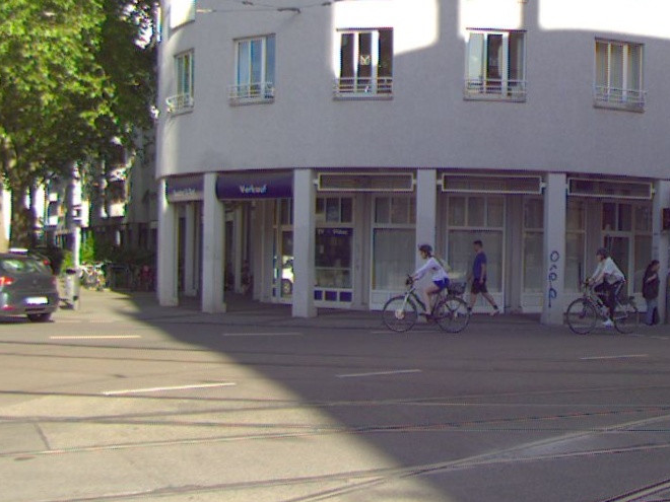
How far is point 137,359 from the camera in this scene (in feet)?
35.5

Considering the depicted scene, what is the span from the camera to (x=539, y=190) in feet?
86.0

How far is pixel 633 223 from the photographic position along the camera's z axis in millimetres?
27672

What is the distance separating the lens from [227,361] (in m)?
10.9

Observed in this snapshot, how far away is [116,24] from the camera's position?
3667 cm

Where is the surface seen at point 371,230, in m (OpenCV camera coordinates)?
(1.00, -0.53, 26.75)

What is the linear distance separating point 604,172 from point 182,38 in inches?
457

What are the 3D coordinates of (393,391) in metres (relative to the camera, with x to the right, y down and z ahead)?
(0.51, 1.17, 8.64)

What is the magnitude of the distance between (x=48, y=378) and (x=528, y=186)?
738 inches

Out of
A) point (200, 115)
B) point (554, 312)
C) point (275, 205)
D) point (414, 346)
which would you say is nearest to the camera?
point (414, 346)

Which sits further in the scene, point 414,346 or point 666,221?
point 666,221

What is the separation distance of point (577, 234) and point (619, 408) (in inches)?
1002

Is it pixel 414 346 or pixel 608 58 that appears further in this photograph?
pixel 608 58

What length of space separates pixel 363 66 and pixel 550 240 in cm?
793

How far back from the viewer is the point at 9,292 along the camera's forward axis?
2065 cm

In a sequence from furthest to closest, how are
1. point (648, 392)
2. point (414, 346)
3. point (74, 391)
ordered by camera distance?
point (414, 346)
point (648, 392)
point (74, 391)

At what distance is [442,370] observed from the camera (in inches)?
412

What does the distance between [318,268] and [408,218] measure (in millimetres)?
3158

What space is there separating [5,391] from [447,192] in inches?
751

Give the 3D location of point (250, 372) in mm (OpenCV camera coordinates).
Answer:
(-793, 1138, 9916)

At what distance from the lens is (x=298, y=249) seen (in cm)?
2394

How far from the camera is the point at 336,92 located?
23.6 meters
